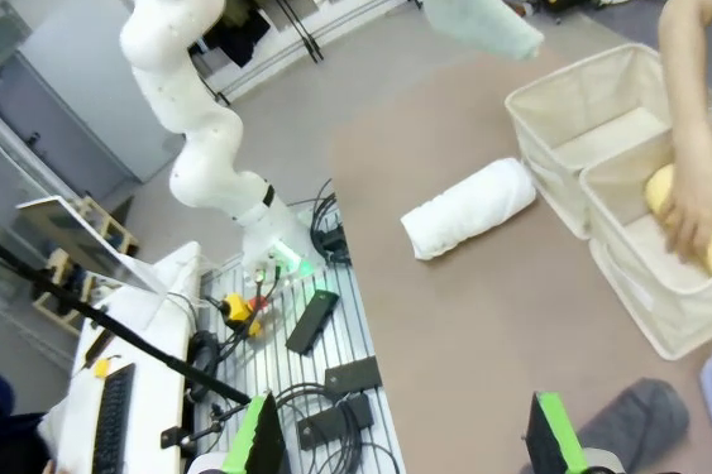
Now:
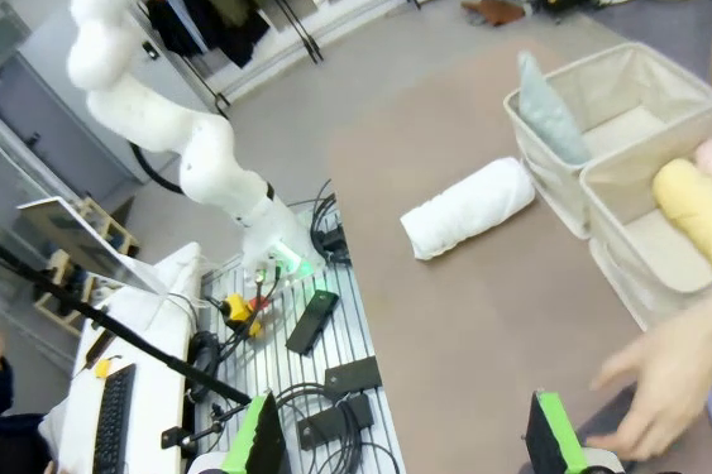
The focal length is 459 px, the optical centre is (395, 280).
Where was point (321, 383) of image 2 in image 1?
[321, 383]
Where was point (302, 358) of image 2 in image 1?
[302, 358]
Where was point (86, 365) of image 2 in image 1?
[85, 365]
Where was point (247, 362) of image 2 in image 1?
[246, 361]
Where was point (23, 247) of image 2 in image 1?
[23, 246]
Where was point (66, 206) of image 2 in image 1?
[65, 205]
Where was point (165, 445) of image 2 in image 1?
[164, 445]
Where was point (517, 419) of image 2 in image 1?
[518, 419]
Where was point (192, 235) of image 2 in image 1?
[192, 235]
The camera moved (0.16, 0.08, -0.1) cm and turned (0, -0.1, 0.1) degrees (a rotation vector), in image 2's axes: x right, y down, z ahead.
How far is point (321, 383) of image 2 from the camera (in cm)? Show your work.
In image 1: (321, 383)
Lens distortion: small
Corrected for the turn = (321, 383) rotated by (0, 0.1, -0.1) degrees = (322, 383)
Shift in x = 322 - 321 = 1 px, too small to triangulate
Depth by eye ≈ 88.2 cm
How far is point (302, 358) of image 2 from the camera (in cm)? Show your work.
In image 1: (302, 358)
Lens distortion: small
Corrected for the turn = (302, 358) rotated by (0, 0.1, -0.1) degrees = (303, 358)
Shift in x = 303 - 302 = 1 px, too small to triangulate
Depth by eye ≈ 93.9 cm
